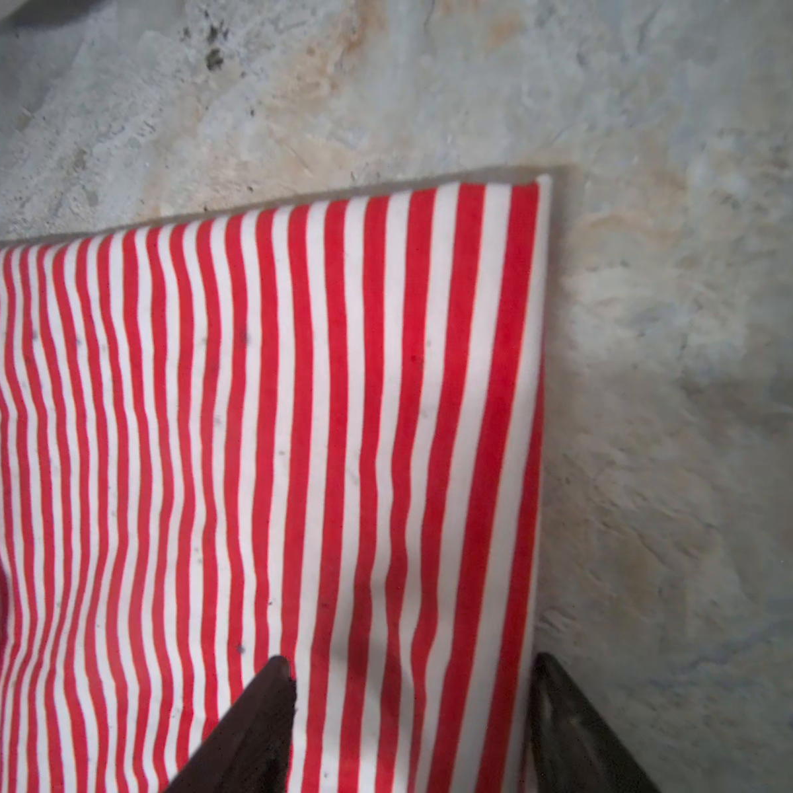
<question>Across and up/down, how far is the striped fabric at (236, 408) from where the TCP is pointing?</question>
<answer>1.7in to the left, then 1.5in up.</answer>
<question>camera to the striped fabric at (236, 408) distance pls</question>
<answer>4.6in.</answer>
